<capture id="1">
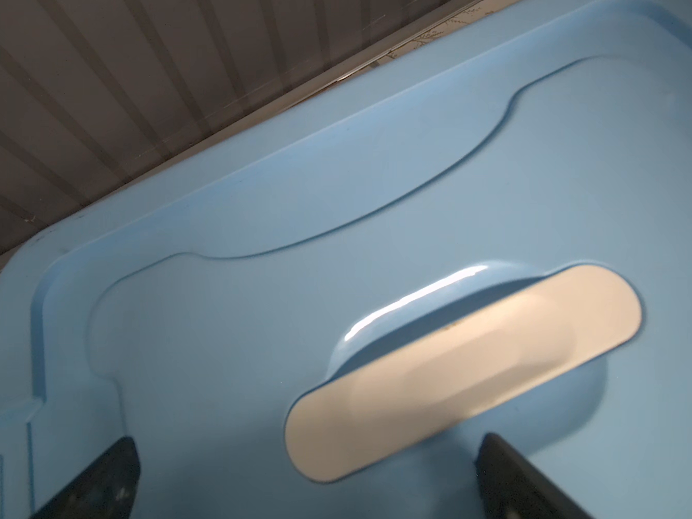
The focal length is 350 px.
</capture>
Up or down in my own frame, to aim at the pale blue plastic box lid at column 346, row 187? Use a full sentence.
In the wrist camera image, pointing straight at the pale blue plastic box lid at column 346, row 187 requires the gripper to move up.

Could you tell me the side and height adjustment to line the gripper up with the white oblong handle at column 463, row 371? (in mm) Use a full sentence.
Lining up the fingers on the white oblong handle at column 463, row 371 means moving them 49 mm to the right and 11 mm up.

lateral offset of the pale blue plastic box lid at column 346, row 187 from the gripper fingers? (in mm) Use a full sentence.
Seen from the wrist camera, the pale blue plastic box lid at column 346, row 187 is offset from the fingertips by 18 mm to the right.

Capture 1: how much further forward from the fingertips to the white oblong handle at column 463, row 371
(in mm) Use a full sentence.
The axial distance from the jaws to the white oblong handle at column 463, row 371 is 18 mm.

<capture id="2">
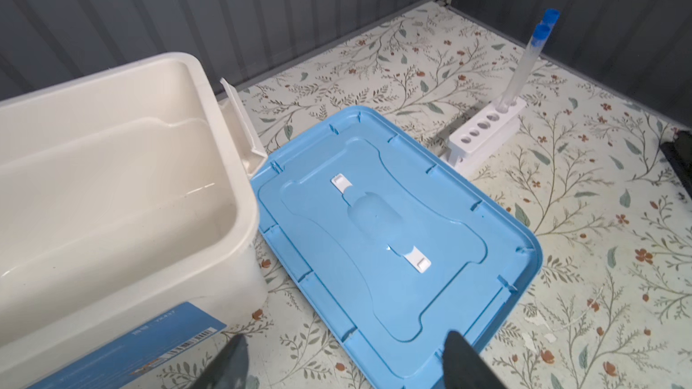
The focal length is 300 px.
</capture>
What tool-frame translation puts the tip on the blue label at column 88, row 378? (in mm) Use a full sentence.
The three-part move needed to put the fingertips on the blue label at column 88, row 378 is 193 mm to the left, 143 mm down and 83 mm forward.

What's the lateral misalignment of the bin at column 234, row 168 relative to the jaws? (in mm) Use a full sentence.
Centering the tool tip on the bin at column 234, row 168 calls for a sideways translation of 78 mm to the left.

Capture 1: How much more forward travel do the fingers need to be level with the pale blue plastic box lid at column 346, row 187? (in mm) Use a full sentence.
Counting only the direction the gripper points, the pale blue plastic box lid at column 346, row 187 is ahead of the jaw tips by 77 mm.

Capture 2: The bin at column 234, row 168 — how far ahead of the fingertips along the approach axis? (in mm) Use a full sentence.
Depth-wise, along the approach, the bin at column 234, row 168 lies in front of the fingers by 142 mm.

